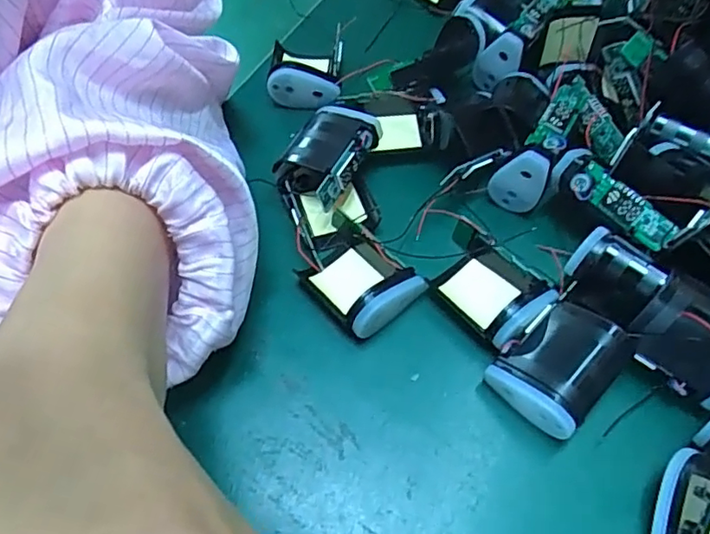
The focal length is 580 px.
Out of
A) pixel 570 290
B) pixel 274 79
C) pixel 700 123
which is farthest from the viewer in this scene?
pixel 274 79

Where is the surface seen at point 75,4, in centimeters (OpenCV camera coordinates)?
(-10.4, -9.8, 21.8)

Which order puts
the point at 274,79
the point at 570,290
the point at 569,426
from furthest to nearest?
the point at 274,79 → the point at 570,290 → the point at 569,426

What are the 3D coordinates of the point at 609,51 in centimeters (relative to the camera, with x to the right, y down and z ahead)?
(11.4, -9.6, 26.1)

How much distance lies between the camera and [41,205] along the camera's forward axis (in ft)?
0.552

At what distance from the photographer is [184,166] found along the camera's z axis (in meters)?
0.187

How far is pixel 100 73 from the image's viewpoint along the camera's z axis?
7.94 inches

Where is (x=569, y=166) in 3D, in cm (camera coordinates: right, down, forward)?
(8.7, -4.1, 23.8)

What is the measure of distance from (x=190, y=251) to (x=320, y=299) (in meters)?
0.065

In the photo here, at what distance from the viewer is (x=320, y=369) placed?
22.9cm

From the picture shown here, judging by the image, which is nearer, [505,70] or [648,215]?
[648,215]

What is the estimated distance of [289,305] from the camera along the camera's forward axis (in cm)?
24.2

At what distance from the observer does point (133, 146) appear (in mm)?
178

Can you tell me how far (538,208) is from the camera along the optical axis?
0.849 feet

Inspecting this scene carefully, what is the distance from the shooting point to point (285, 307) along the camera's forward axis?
9.53 inches

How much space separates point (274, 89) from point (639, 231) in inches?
7.09

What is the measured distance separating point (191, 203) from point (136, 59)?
0.062 meters

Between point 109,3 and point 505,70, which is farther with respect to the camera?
point 505,70

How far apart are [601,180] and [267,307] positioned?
0.475ft

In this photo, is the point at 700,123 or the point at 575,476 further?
the point at 700,123

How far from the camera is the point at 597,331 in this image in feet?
0.690

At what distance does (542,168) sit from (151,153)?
152 mm

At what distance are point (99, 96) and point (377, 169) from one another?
125 mm
